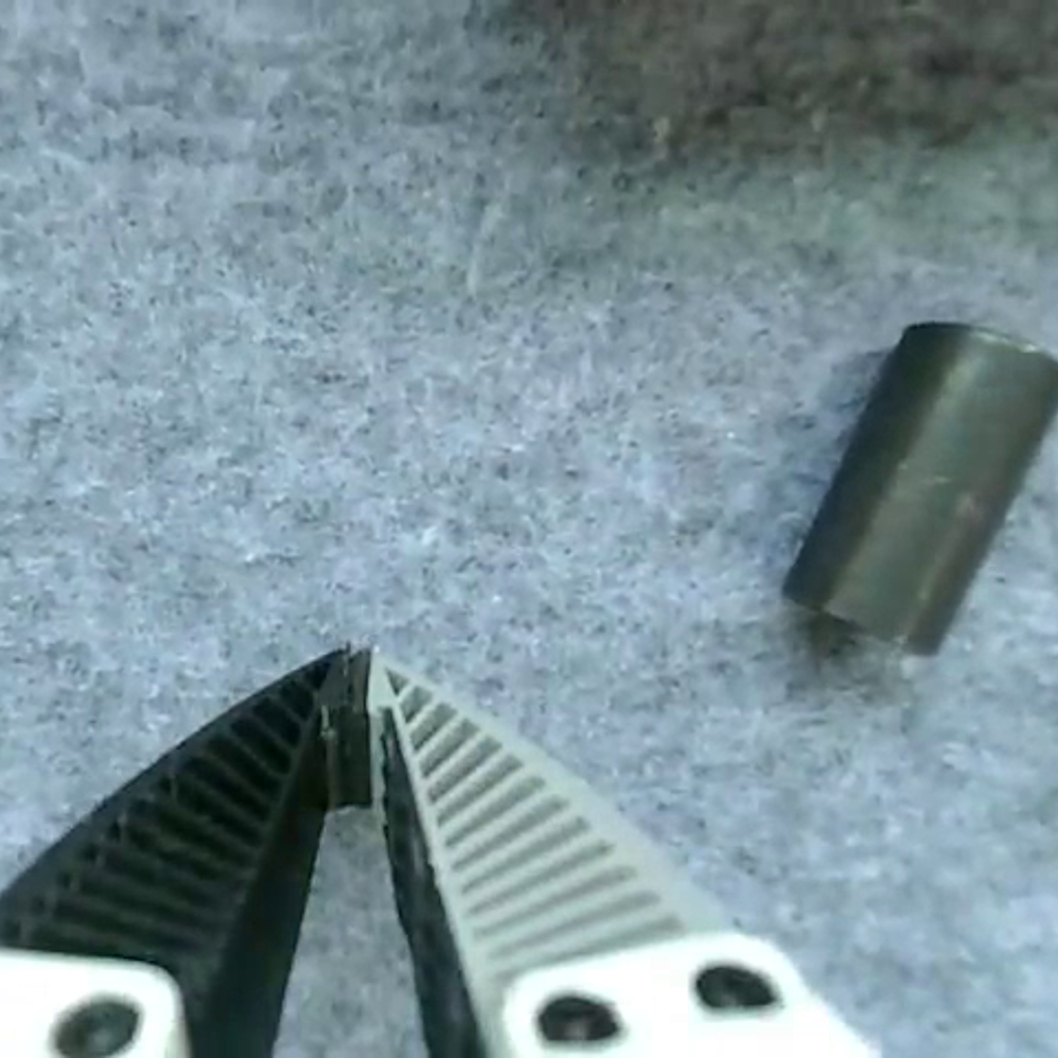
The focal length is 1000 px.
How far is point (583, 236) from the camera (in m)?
0.112
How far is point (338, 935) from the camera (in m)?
0.123
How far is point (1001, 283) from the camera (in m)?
0.110
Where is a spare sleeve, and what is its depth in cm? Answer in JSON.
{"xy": [924, 483], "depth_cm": 10.2}
